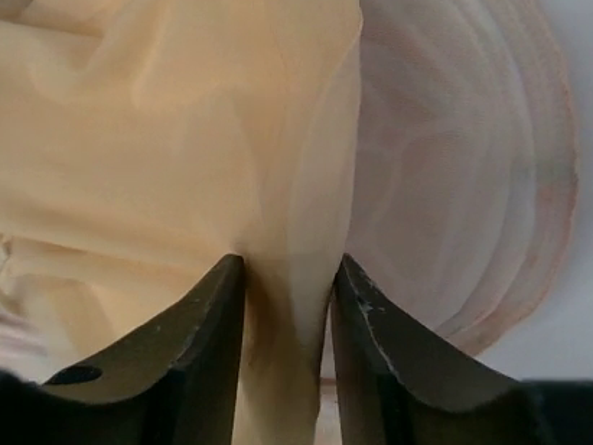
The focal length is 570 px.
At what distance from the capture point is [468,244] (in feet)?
0.621

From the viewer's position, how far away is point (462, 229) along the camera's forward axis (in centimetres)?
18.8

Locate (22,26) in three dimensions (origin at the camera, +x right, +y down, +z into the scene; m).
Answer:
(-0.084, -0.060, 0.169)

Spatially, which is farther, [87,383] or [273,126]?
[273,126]

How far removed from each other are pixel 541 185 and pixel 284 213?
0.314ft

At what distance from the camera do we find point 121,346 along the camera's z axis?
0.290ft

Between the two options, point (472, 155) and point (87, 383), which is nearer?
point (87, 383)

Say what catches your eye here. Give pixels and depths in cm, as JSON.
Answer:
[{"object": "bra", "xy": [127, 85], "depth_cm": 16.5}]

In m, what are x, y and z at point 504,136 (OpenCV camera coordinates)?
(0.066, -0.027, 0.178)

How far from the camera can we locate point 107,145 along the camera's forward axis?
0.171 meters

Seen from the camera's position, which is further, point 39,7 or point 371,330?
point 39,7

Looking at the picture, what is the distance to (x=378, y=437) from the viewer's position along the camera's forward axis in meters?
0.066

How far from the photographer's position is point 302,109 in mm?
131

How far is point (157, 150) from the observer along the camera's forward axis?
0.165 meters

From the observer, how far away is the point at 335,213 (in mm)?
131

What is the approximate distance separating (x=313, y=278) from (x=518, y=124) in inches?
3.58

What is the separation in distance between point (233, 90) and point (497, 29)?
86 millimetres

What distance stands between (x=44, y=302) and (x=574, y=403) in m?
0.199
